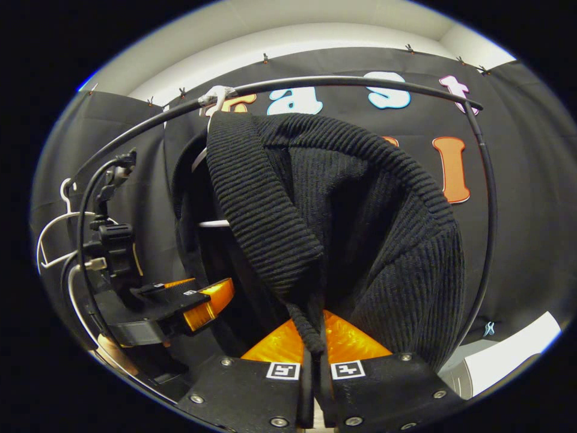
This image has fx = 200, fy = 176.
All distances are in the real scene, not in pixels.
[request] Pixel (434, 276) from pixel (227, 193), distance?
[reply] ~14.4 centimeters
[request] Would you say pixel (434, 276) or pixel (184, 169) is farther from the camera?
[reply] Pixel (184, 169) is deeper.
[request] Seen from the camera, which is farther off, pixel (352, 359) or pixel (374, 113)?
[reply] Pixel (374, 113) is further away.
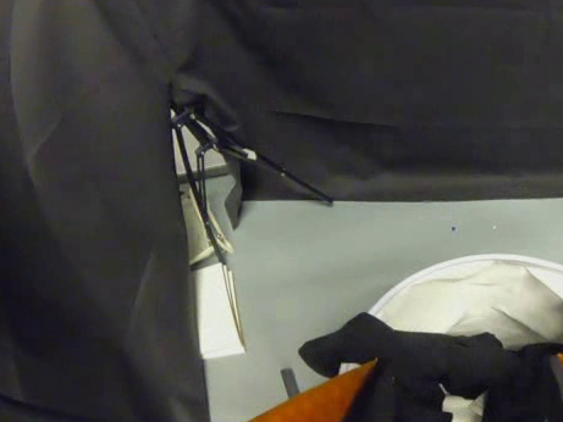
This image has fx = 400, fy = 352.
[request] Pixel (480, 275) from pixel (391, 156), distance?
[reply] ~50.1 centimeters
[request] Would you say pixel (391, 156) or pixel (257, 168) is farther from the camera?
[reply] Pixel (257, 168) is deeper.
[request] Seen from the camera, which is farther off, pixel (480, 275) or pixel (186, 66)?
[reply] Pixel (186, 66) is further away.
